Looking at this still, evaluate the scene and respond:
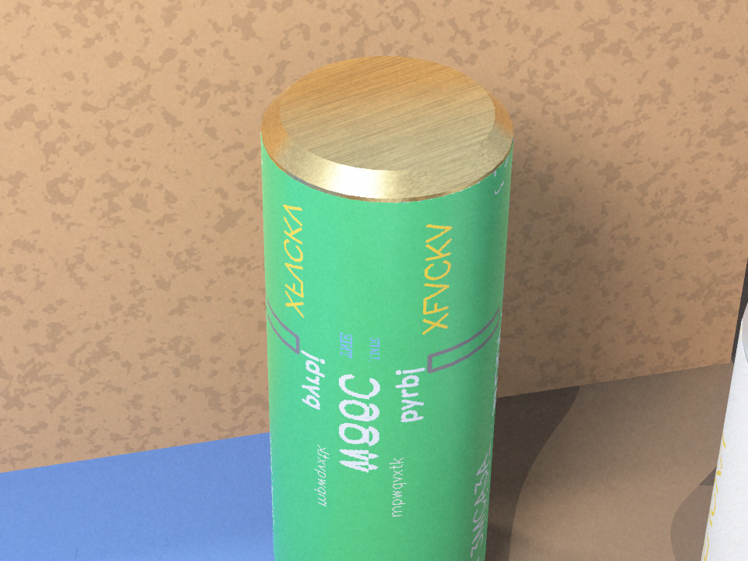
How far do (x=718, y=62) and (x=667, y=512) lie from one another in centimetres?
11.7

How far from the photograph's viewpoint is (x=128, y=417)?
1.597 feet

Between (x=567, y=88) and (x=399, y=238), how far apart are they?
10.5cm

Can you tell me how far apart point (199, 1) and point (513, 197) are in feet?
0.337

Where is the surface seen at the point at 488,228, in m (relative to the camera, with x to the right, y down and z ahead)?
(0.024, -0.011, 0.381)

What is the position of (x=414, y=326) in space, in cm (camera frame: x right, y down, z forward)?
(0.9, 1.0, 38.4)

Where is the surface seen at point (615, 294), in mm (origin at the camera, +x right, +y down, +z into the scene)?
(66, 4, 501)

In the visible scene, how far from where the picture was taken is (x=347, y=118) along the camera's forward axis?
380mm

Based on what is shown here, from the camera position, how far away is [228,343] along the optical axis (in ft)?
1.574

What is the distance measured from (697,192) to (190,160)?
0.138m

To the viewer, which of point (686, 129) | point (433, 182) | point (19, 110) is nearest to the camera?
point (433, 182)

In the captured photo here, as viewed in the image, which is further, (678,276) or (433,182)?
(678,276)

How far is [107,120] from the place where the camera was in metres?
0.431

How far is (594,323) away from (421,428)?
11.7cm

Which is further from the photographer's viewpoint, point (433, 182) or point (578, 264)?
point (578, 264)

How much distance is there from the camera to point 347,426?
0.402 m

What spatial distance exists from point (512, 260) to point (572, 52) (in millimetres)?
63

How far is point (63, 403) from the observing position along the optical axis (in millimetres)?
479

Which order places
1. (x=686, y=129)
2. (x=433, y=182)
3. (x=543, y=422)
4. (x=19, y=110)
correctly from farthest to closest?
(x=543, y=422)
(x=686, y=129)
(x=19, y=110)
(x=433, y=182)

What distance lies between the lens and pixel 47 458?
1.603ft

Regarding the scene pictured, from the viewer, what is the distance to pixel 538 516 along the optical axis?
0.477 meters

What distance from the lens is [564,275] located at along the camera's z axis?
0.493m

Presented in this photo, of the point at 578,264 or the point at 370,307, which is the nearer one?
the point at 370,307
